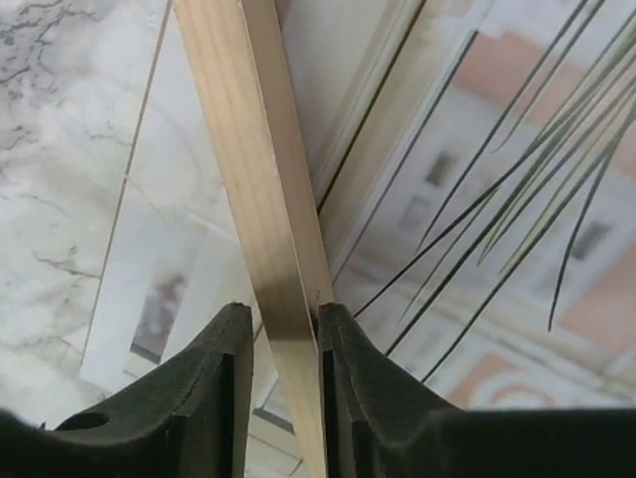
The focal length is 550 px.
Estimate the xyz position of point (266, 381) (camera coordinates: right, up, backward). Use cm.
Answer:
(-1.8, -5.1, -19.3)

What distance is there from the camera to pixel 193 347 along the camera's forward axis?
109mm

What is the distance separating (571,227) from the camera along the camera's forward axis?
0.141 m

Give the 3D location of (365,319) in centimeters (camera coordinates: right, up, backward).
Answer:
(1.5, -2.5, -17.1)

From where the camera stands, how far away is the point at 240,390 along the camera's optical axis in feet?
0.401

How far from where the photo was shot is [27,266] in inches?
7.90

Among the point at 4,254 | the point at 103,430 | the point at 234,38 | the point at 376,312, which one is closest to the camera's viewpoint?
the point at 103,430

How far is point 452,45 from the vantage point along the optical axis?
0.411ft

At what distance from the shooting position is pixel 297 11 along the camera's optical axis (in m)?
0.130

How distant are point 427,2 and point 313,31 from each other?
27 millimetres

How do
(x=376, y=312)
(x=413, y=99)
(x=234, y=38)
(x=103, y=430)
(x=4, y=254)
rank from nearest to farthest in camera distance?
(x=103, y=430) < (x=234, y=38) < (x=413, y=99) < (x=376, y=312) < (x=4, y=254)

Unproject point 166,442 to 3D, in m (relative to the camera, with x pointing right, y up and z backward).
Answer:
(-0.018, -0.024, -0.064)

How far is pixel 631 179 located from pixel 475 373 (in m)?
0.074

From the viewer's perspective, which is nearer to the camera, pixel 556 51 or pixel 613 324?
pixel 556 51

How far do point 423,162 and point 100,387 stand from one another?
16.7 cm

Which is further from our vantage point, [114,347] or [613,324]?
[114,347]

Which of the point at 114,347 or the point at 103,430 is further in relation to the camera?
the point at 114,347

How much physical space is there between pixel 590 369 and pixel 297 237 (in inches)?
3.89

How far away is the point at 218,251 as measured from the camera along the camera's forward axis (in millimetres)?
171

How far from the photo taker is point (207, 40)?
11.4 cm

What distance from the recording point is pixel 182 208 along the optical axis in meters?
0.168

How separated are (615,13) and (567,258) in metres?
0.061
